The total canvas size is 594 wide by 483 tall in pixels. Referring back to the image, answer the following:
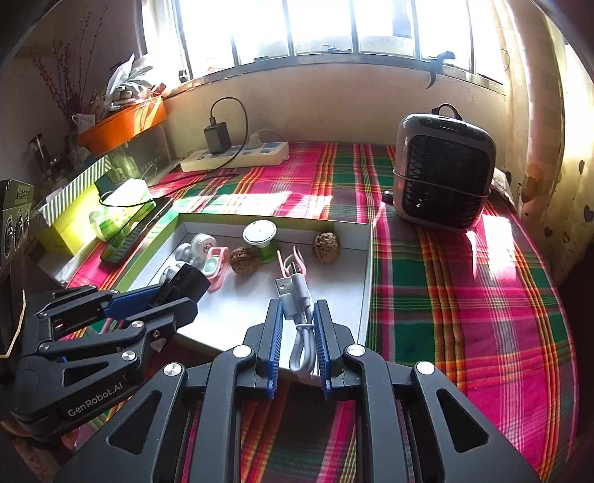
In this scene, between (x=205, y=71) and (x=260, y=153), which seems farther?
(x=205, y=71)

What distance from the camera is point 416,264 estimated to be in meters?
0.212

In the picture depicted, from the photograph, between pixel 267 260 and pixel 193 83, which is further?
pixel 193 83

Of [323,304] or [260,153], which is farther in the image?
[260,153]

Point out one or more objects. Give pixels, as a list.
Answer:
- folded white USB cable (299,316)

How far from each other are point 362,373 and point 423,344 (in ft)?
0.406

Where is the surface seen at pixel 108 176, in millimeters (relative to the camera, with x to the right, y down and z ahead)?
(-529, -207, 462)

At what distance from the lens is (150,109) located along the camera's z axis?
1.316ft

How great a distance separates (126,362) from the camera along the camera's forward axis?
0.070 m

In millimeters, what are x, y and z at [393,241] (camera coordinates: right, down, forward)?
(110, -9, 239)

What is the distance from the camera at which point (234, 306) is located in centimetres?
20.2

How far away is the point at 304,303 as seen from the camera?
119 millimetres

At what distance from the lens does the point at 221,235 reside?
10.84 inches

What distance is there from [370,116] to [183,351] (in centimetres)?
52.8

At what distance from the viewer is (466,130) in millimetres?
157

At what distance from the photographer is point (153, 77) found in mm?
360

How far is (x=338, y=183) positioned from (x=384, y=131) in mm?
227
